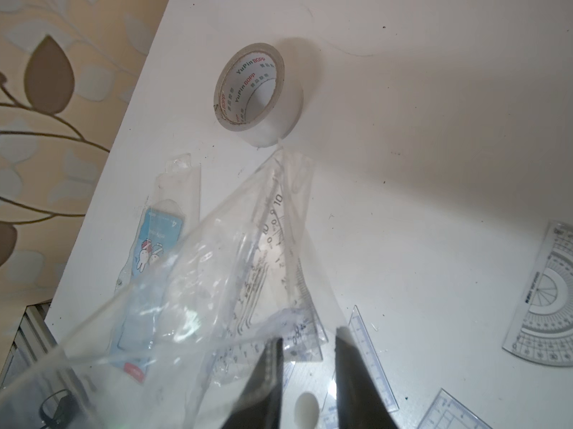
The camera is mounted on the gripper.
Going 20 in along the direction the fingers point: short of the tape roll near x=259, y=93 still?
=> no
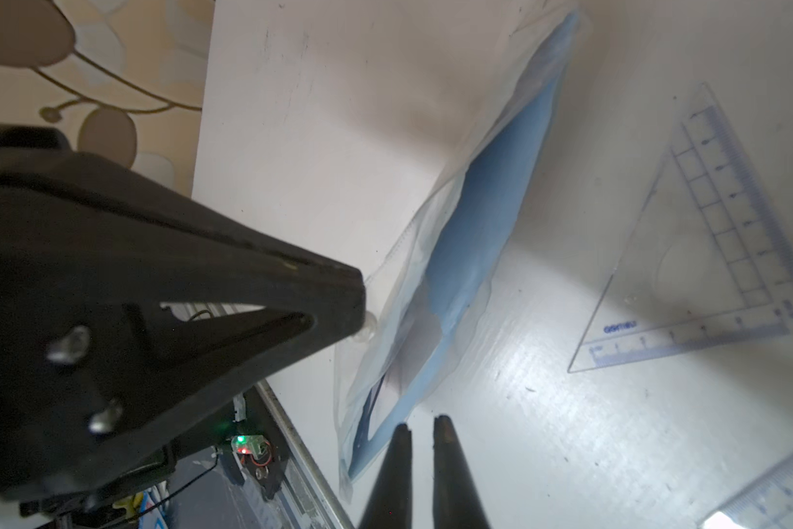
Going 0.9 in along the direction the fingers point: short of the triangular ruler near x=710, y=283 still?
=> yes
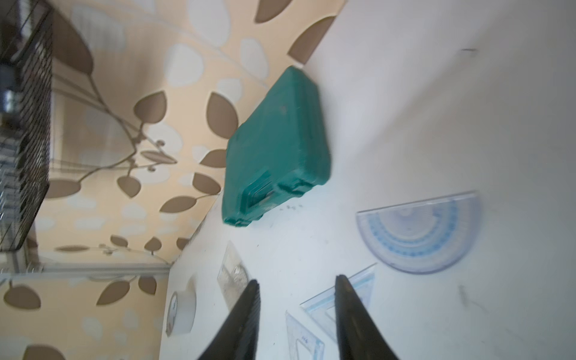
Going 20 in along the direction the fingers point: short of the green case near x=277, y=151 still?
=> no
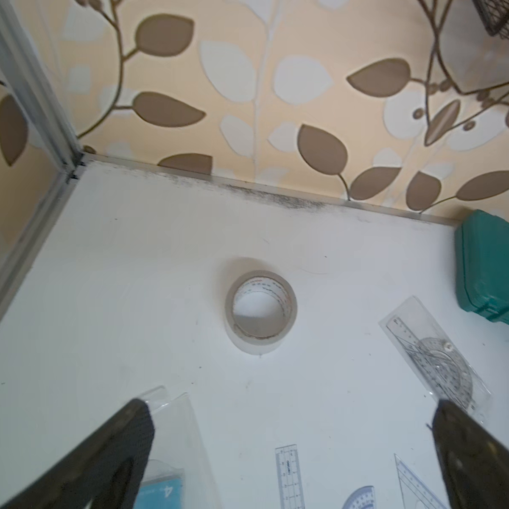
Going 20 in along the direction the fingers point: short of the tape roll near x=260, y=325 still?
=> no
